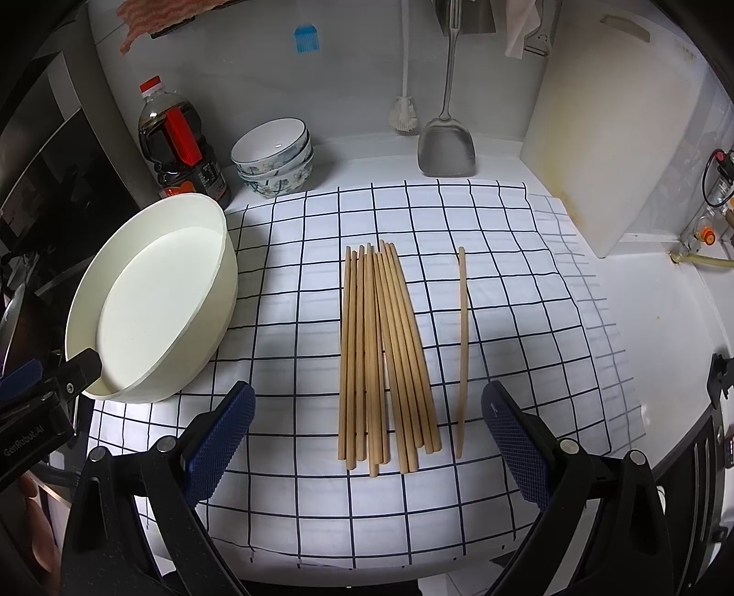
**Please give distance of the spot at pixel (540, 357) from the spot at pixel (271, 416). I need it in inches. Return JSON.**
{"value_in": 11}

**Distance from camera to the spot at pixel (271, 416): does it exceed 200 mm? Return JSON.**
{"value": true}

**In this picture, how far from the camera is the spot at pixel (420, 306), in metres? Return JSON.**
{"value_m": 0.30}

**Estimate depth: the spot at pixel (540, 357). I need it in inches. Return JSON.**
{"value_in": 10}

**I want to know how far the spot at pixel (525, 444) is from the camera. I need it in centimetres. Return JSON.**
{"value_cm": 7}

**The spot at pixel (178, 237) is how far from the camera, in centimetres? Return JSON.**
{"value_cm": 34}

